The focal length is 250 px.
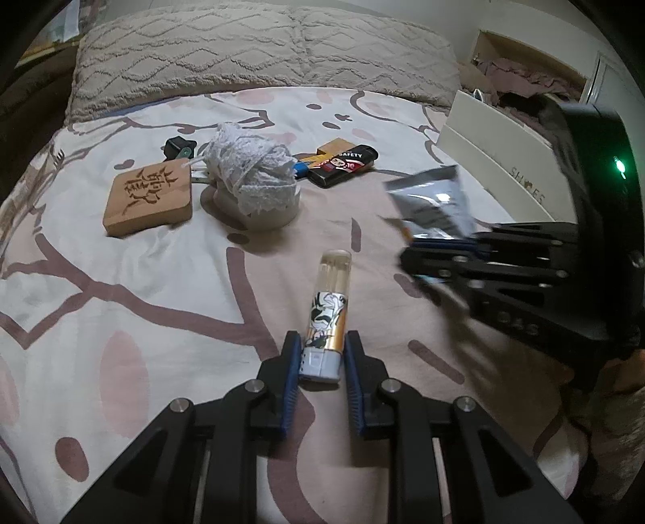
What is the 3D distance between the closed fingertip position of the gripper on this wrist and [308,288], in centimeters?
3.0

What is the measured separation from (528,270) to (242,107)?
40.4 cm

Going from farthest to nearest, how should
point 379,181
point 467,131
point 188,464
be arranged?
point 467,131, point 379,181, point 188,464

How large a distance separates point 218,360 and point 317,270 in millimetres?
77

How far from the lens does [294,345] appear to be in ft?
0.341

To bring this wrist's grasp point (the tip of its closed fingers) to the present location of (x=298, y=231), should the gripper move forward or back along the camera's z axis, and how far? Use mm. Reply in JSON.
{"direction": "forward", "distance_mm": 37}

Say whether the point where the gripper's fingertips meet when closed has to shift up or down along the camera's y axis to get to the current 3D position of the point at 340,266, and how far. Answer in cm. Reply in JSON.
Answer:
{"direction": "up", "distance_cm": 4.0}

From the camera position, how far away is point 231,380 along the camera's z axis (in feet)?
0.323

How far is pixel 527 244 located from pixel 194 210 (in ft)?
0.770

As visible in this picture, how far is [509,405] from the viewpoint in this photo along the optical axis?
103mm

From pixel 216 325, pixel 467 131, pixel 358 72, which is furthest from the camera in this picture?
pixel 358 72

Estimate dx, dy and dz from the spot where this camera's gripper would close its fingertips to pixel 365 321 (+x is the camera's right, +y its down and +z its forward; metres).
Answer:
(0.025, -0.010, 0.001)

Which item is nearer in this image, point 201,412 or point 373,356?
point 201,412

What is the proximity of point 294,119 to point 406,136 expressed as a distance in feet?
0.579

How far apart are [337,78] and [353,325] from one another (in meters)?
0.715

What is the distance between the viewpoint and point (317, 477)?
0.250 feet

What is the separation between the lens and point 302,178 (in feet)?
0.695

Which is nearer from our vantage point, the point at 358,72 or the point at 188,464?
the point at 188,464

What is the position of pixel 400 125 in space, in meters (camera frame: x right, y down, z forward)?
(0.141, -0.263, 0.358)

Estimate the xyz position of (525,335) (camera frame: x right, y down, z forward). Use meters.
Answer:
(0.083, 0.024, 0.072)

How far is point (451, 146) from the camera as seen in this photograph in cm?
32.4

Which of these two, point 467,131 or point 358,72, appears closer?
point 467,131

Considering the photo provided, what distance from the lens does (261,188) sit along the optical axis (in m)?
0.129

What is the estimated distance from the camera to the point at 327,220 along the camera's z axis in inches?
7.00

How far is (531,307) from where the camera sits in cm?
7.4

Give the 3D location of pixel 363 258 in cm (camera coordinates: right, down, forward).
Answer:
(2.8, -1.2, 15.9)

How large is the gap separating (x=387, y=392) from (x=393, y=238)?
0.128 meters
